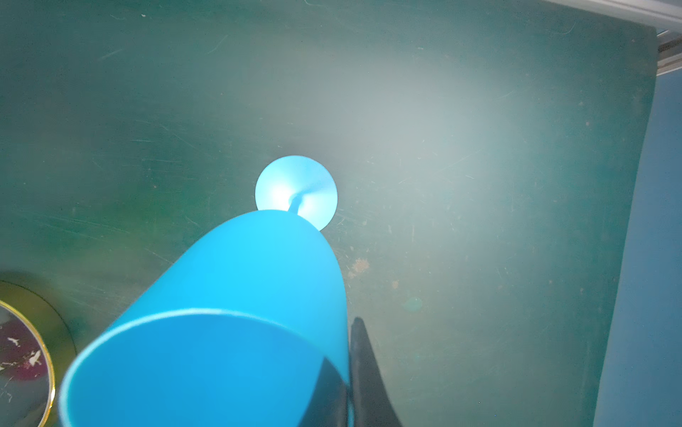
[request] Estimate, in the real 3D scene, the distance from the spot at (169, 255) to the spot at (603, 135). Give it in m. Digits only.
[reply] 0.456
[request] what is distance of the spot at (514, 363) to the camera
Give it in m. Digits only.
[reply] 0.261
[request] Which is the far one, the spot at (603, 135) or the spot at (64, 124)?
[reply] spot at (603, 135)
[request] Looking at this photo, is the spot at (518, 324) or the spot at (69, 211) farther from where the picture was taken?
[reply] spot at (518, 324)
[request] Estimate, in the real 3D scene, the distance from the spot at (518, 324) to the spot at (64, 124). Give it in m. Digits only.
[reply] 0.481
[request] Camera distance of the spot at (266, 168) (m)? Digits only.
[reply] 0.221
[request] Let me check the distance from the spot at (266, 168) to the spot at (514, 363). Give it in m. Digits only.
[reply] 0.325
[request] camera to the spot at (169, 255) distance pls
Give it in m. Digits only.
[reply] 0.229
